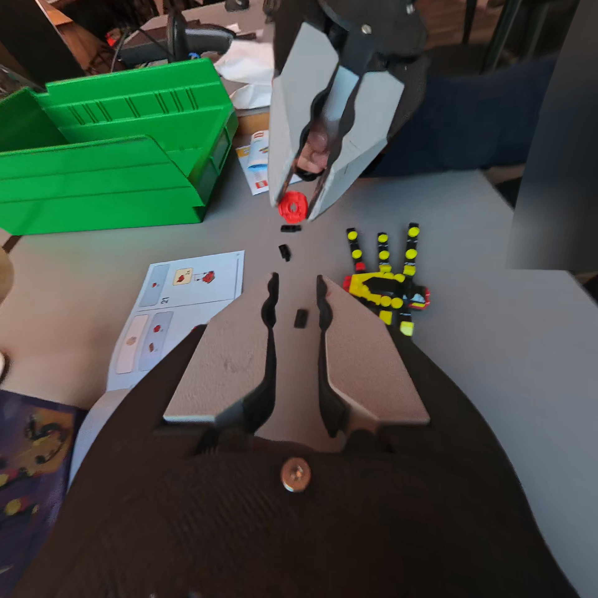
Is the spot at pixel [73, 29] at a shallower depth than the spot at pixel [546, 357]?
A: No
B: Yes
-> A
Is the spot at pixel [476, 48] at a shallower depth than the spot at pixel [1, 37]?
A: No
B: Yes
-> A
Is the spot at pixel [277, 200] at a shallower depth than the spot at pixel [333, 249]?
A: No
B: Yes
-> B
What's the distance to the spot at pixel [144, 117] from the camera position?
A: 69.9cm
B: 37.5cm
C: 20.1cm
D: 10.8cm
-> B
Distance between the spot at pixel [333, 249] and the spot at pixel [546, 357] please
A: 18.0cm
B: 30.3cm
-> A
